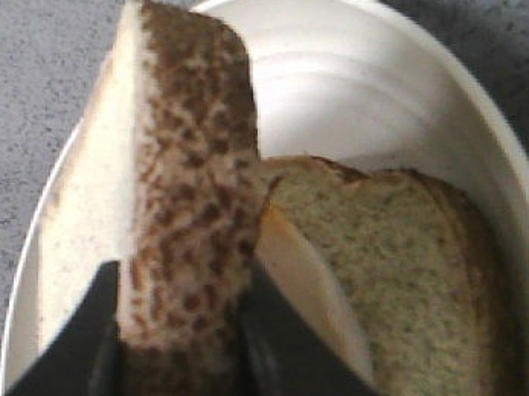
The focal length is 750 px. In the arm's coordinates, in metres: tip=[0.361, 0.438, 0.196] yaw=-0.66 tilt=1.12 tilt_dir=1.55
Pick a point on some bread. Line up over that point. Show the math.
Bread: at (407, 247)
Where the gripper would land: (423, 347)
Gap right in the picture ~ 0.000 m
Gap up in the picture ~ 0.019 m
Picture right, in the arm's axes = (cos(yaw), sin(yaw)) = (cos(-0.66), sin(-0.66)) = (0.790, -0.613)
Picture up, in the arm's axes = (-sin(yaw), cos(yaw)) = (0.613, 0.790)
Move = gap right * picture right + gap up * picture up = 0.000 * (0.790, -0.613) + 0.019 * (0.613, 0.790) = (0.012, 0.015) m
Target = tip + move = (0.361, 0.438) + (0.012, 0.015) = (0.373, 0.453) m
Distance to move = sqrt(0.012**2 + 0.015**2) = 0.019 m
Already lined up (within 0.02 m)? 0.019 < 0.02, so yes
